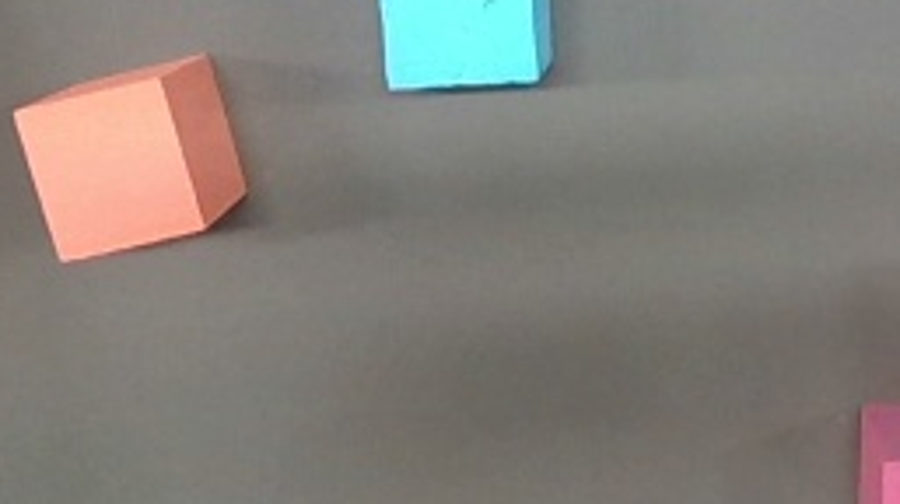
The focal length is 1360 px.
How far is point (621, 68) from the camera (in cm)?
57.2
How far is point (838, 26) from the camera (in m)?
0.568
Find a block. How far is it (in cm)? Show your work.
Pixel: (134, 162)
Edge pixels: (37, 187), (229, 132)
Size in the image = √((229 − 37)² + (187 − 132)²) = 200 px
True size ≈ 7.7 cm
Distance from the camera = focal length × true size / size in the image = 1360 × 7.7 / 200 = 52.4 cm
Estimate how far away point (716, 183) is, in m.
0.582
